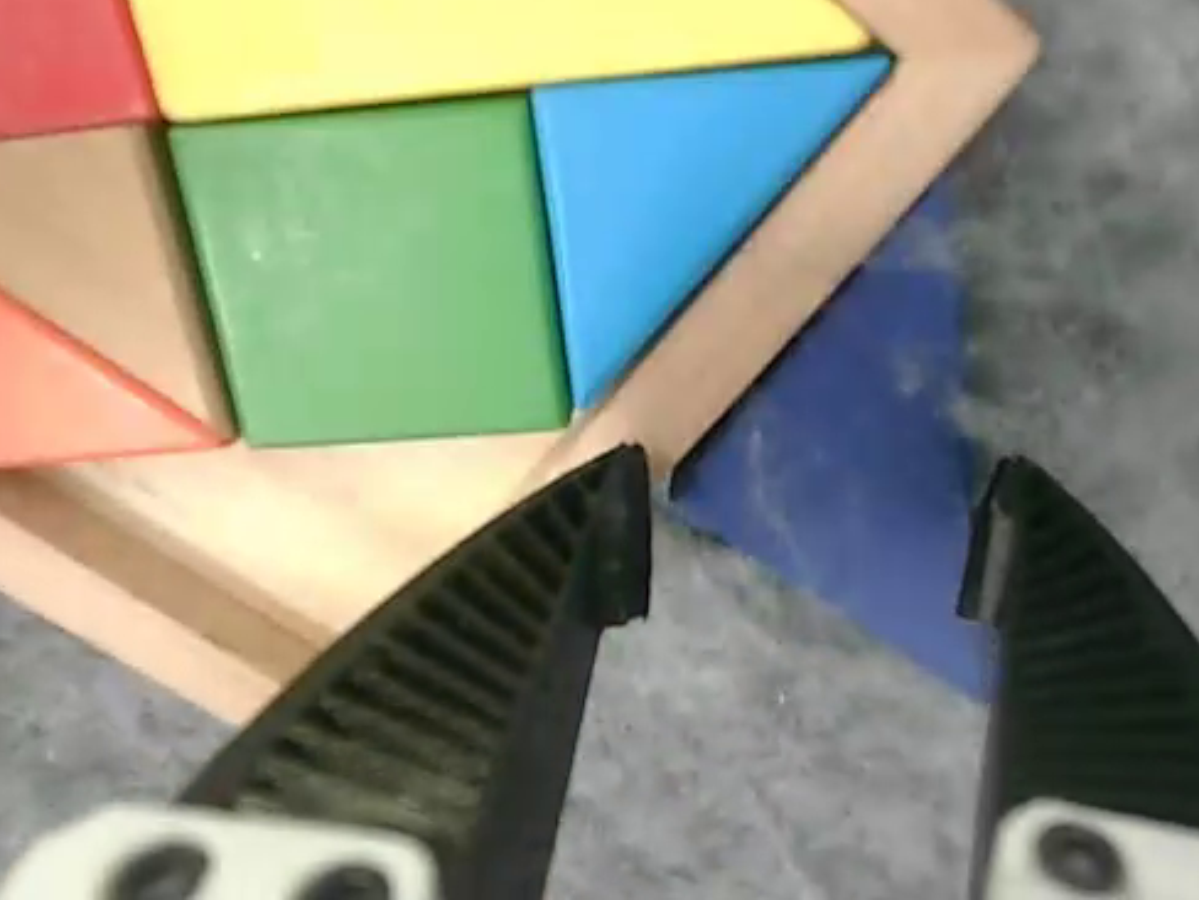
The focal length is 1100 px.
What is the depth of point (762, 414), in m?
0.130
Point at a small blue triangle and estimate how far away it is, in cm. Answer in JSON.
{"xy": [667, 168], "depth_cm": 11.3}
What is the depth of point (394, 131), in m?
0.112
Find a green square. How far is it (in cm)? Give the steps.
Location: (372, 242)
Endpoints: (206, 292), (549, 259)
Size in the image = √((549 - 206)² + (292 - 259)²) = 345 px
Real size ≈ 3.7 cm
Distance from the camera = focal length × real size / size in the image = 1100 × 3.7 / 345 = 11.8 cm
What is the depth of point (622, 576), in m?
0.115
